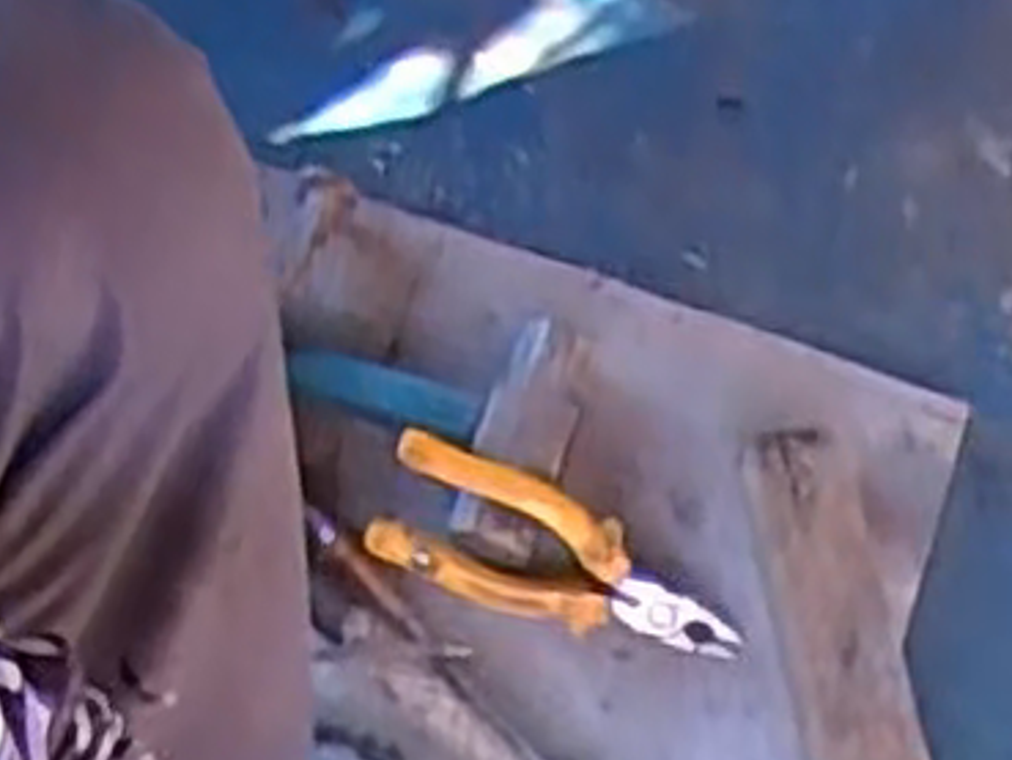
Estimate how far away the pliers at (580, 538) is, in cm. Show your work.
Edges: (381, 521), (735, 658)
Real size parallel to the image plane ≈ 15.5 cm
Size in the image = √((735 - 381)² + (658 - 521)²) = 380 px
Focal length ≈ 1920 px
Distance from the camera = focal length × real size / size in the image = 1920 × 15.5 / 380 = 78.3 cm
